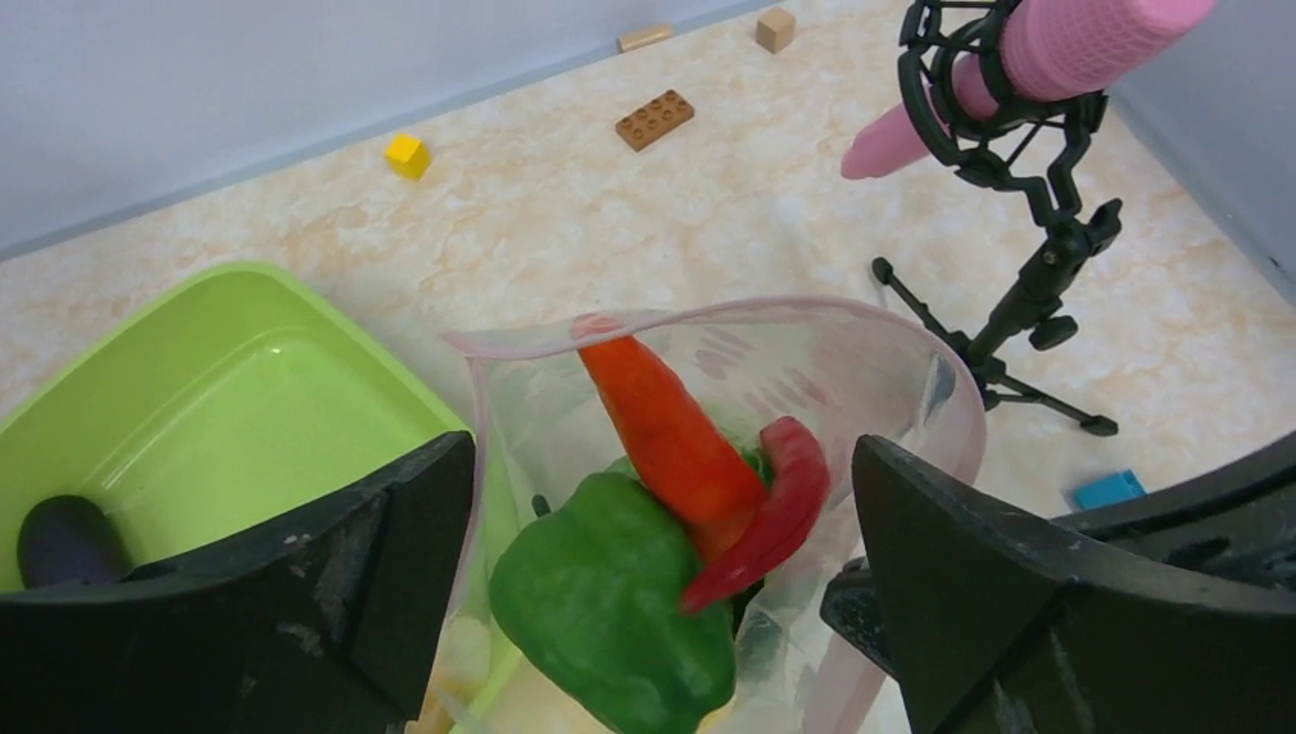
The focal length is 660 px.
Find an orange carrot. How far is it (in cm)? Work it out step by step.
Location: (673, 474)
Opposite edges: (595, 346), (742, 531)
Apparent span = sqrt((742 - 595)^2 + (531 - 346)^2) = 236 px
True span: about 6.8 cm
Depth = focal length * true span / apparent span = 660 * 6.8 / 236 = 19.0 cm
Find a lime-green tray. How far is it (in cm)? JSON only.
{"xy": [236, 404], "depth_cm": 49.7}
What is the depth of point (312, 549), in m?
0.083
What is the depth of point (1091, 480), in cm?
43.7
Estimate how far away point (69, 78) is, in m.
0.489
